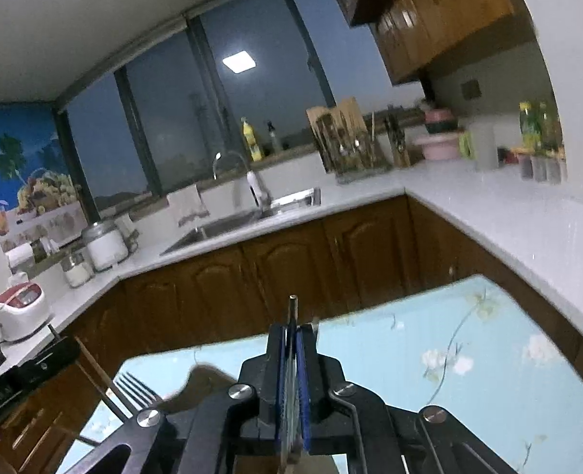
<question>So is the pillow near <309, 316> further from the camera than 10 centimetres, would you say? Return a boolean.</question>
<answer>I can't spot any pillow.</answer>
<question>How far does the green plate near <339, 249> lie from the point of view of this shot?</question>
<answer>I don't see the green plate anywhere in the frame.</answer>
<question>Estimate, in the real 3D scene, the distance from the point at <320, 202> to the point at <369, 324>.</question>
<answer>Looks like 79 centimetres.</answer>
<question>Find a light blue floral cloth and give the pixel.</question>
<answer><449, 383></answer>
<question>Depth comparison between the point at <317, 123> and the point at <179, 152>: which is farther?</question>
<answer>I think the point at <179, 152>.</answer>
